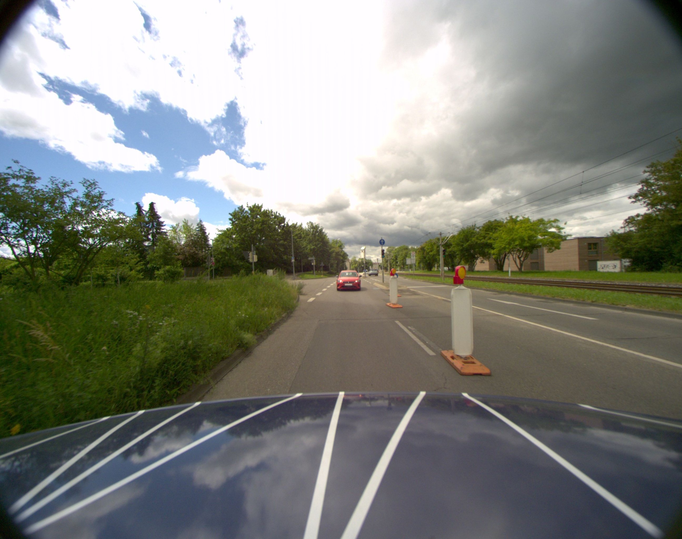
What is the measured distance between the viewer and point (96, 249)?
6.39 meters

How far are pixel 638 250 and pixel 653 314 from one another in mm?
29818

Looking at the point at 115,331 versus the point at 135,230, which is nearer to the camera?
the point at 115,331

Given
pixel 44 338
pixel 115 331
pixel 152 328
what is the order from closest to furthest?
1. pixel 44 338
2. pixel 115 331
3. pixel 152 328

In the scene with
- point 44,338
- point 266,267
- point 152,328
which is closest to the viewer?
point 44,338

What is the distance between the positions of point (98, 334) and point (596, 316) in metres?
11.7

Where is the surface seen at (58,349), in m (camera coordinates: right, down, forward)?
(-2.67, 0.73, 2.25)

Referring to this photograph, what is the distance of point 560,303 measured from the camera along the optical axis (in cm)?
963

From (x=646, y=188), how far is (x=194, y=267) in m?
57.9

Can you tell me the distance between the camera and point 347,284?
17491 mm

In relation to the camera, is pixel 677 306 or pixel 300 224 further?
pixel 300 224

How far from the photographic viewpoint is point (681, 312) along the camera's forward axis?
259 inches

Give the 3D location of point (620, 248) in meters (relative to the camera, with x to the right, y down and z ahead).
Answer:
(30.94, -2.66, 26.63)

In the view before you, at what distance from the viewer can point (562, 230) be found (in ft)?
94.5

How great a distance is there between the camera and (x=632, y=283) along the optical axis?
16.1m

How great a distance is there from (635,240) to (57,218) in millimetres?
42500

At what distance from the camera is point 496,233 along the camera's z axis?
32532 millimetres

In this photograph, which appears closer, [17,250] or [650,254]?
[17,250]

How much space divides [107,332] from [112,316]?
3.09ft

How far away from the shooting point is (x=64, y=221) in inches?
228

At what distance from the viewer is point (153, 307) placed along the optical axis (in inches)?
178

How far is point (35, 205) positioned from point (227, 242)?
33892 mm

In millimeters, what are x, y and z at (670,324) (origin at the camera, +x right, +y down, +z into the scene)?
(8422, 1346, 6147)
